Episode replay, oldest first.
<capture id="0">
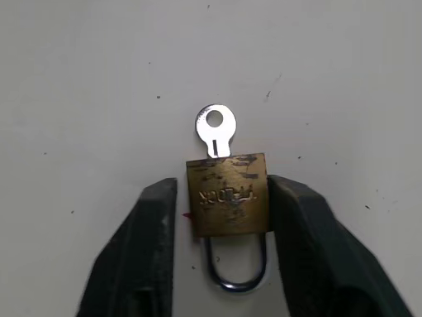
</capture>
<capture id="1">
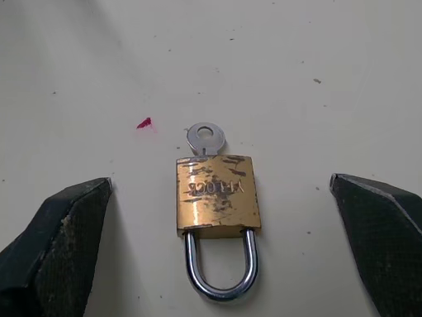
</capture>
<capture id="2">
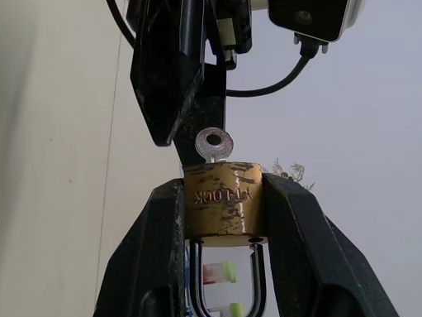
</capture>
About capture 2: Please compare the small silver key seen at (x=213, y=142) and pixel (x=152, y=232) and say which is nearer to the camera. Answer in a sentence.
Pixel (x=152, y=232) is the nearer one.
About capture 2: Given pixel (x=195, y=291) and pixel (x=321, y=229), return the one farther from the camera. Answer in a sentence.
I'd go with pixel (x=195, y=291).
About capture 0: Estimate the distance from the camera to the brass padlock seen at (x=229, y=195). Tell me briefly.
Somewhere near 9.6 centimetres.
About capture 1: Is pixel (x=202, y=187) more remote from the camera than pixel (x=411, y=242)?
Yes
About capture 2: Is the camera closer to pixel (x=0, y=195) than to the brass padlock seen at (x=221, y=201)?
No
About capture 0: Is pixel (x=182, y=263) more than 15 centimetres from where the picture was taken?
No
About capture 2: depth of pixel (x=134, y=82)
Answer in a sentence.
I'd say 10.9 centimetres.
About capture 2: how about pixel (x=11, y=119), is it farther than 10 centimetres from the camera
Yes
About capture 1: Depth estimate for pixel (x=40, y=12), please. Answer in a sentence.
I'd say 14.8 centimetres.
